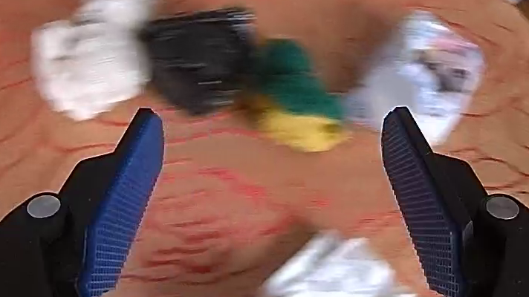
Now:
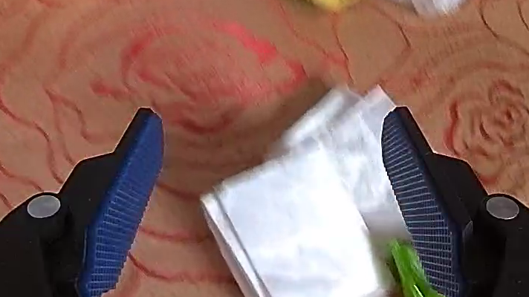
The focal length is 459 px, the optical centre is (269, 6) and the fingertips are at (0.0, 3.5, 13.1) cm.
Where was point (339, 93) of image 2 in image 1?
[323, 237]
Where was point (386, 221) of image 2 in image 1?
out of view
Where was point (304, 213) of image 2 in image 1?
out of view
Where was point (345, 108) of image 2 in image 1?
[328, 250]
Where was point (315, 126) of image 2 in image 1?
[299, 268]
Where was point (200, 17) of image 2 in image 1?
[194, 166]
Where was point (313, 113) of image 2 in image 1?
[298, 256]
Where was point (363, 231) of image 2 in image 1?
out of view
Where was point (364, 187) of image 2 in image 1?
out of view
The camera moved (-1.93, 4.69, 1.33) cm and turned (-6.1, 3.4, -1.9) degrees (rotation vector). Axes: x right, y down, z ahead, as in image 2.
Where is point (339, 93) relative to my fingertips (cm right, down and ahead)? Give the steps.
Match in image 1: (323, 237)
Lens distortion: too large to triangulate
Estimated depth ≈ 17.4 cm
Right of the camera = (x - centre x) · depth / focal length = (339 - 269) · 17.4 / 459 = 2.7 cm
Down from the camera = (y - centre y) · depth / focal length = (93 - 6) · 17.4 / 459 = 3.3 cm
Offset = (right, down, depth) - fingertips = (2.7, 3.3, 17.4) - (0.0, 3.5, 13.1) = (2.7, -0.2, 4.3) cm
Is that point where the fingertips would close? no
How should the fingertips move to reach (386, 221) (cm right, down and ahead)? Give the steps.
Match in image 1: out of view, so can't triangulate
Estimated depth ≈ 15.0 cm
Right of the camera ≈ 4.3 cm
Down from the camera ≈ 7.8 cm
Offset = (right, down, depth) - fingertips = (4.3, 7.8, 15.0) - (0.0, 3.5, 13.1) = (4.3, 4.3, 1.9) cm
Is that point where the fingertips would close? no
